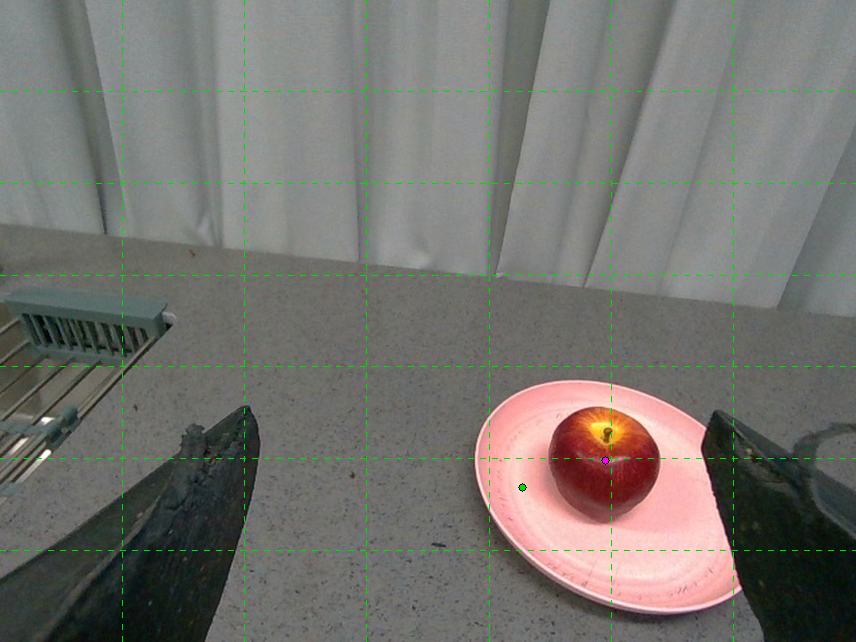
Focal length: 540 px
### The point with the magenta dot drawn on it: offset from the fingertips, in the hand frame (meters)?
right by 0.118 m, down by 0.208 m and forward by 0.206 m

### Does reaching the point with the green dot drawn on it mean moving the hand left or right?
right

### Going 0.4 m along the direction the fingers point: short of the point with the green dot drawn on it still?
no

